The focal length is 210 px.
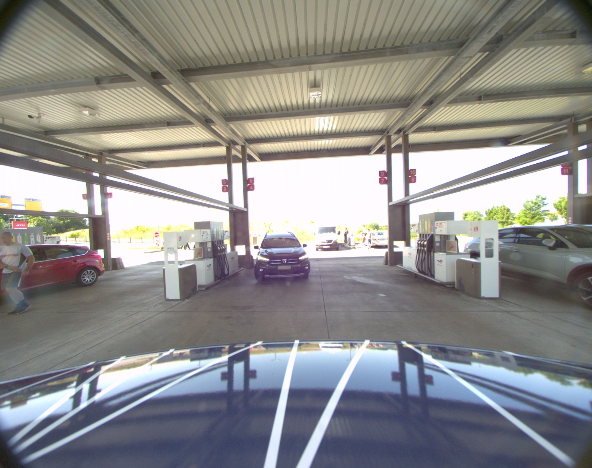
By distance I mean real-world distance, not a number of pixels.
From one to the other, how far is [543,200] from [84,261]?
145ft

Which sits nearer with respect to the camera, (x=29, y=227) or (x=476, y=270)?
(x=476, y=270)

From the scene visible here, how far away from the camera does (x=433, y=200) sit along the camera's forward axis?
21.9ft

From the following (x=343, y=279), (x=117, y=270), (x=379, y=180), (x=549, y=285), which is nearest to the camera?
(x=549, y=285)

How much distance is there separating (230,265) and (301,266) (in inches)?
117

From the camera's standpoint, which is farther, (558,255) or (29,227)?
(29,227)

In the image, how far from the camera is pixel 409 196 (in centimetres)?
863

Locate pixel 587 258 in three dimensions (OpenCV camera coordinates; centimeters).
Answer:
(524, 39, 375)

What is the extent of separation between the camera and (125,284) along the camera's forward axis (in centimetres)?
767

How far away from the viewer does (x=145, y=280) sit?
831 cm

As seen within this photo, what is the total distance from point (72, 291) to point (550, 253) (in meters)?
12.9

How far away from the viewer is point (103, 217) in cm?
987

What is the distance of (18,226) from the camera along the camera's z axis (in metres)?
22.2

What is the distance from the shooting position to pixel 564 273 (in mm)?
3980

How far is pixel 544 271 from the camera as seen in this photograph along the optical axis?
14.2 ft

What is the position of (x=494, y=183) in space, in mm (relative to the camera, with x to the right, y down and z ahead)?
(3594, -967, 3782)

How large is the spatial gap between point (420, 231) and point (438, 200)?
3.48 feet

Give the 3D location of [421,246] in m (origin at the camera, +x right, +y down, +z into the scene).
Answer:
(3.76, 0.32, 6.29)

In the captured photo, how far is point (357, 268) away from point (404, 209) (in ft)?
10.7

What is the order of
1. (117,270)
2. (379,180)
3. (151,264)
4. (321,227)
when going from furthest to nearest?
1. (321,227)
2. (151,264)
3. (117,270)
4. (379,180)

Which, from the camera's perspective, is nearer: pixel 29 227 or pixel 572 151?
pixel 572 151

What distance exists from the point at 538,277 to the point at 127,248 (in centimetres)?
3973

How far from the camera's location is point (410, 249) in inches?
343
